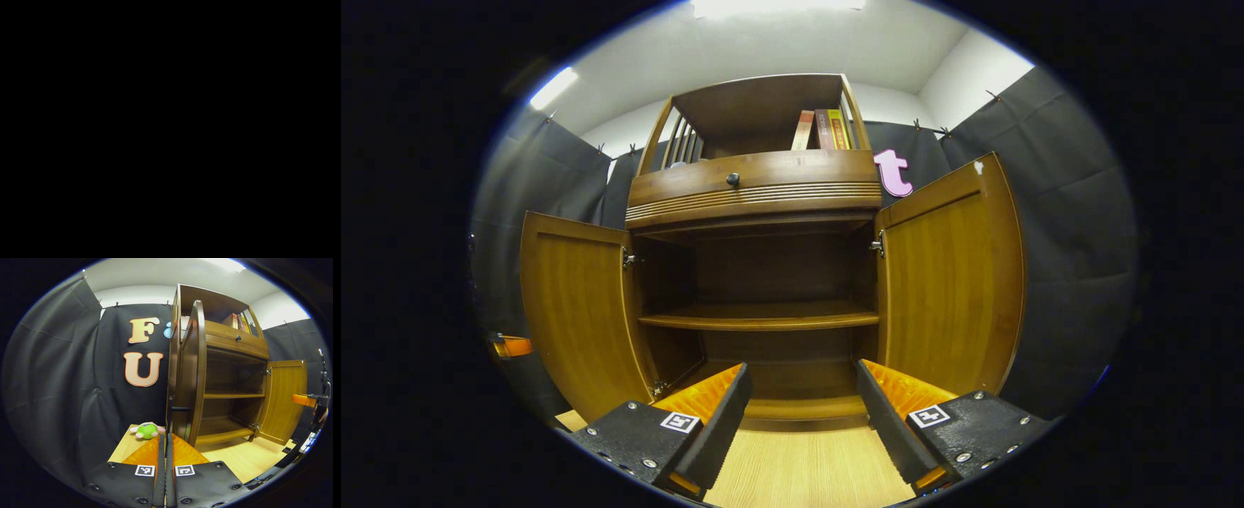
The camera is separated from the spot at pixel 242,422 by sixty-eight centimetres.
The distance between the lens and the green plush toy @ 147,430 is sixty-five centimetres.
The 3D distance between the green plush toy @ 147,430 and the spot at pixel 99,351 comes to eighty-five centimetres.
